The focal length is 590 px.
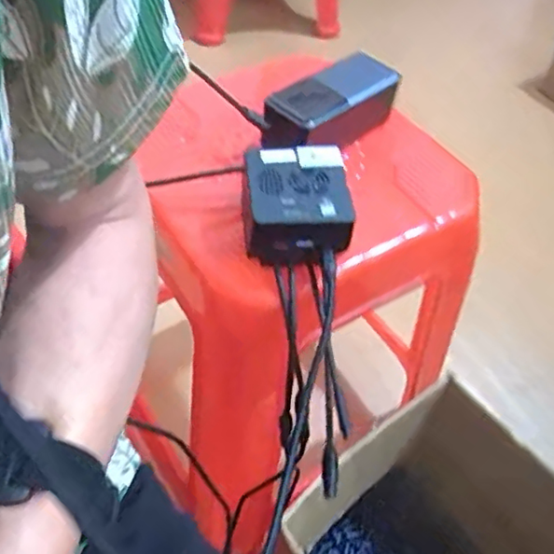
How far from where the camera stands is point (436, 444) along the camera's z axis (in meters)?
0.69

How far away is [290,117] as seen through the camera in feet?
1.57

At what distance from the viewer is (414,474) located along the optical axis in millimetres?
716

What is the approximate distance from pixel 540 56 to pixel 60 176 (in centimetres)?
162.7

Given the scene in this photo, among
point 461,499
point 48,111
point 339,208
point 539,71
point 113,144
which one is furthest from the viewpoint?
point 539,71

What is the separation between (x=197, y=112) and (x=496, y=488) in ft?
1.68

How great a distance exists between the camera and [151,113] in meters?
0.26

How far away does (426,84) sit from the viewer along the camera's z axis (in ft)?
6.45

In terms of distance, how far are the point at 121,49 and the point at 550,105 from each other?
1.54 m

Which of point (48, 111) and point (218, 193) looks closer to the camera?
point (48, 111)

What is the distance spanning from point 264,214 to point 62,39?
224mm

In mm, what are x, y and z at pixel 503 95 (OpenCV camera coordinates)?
(628, -504, 1649)

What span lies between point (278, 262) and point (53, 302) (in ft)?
0.66

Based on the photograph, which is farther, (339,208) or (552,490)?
(552,490)

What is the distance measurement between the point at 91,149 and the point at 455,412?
0.55 meters

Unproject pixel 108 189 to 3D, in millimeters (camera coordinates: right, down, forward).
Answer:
(-81, -42, 285)

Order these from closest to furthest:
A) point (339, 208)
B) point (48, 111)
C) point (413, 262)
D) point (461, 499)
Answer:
point (48, 111) < point (339, 208) < point (413, 262) < point (461, 499)

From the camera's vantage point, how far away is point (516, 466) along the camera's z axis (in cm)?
63.8

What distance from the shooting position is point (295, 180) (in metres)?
0.43

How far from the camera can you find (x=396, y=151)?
547mm

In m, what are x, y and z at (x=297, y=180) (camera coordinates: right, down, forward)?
(0.015, -0.070, 0.429)

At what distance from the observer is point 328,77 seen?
1.667 feet

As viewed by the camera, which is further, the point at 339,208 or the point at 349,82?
the point at 349,82
